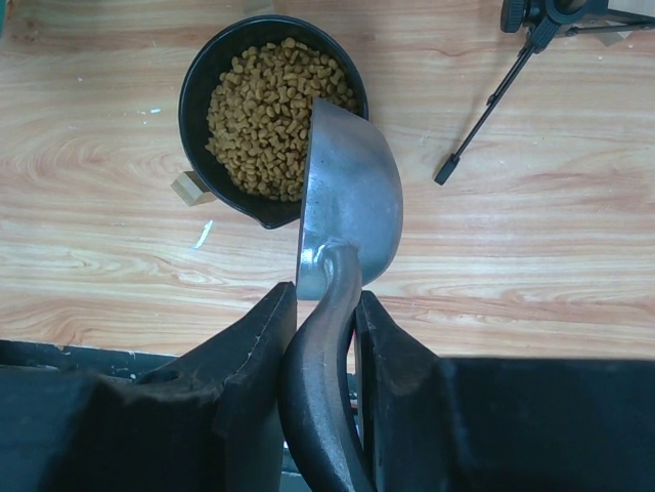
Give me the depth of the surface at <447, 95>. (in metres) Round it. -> 0.31 metres
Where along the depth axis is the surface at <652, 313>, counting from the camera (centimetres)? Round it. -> 31 centimetres
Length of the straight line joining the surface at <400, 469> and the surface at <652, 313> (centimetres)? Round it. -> 34 centimetres
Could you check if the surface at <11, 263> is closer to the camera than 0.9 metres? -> yes
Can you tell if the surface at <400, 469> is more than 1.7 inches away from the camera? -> yes
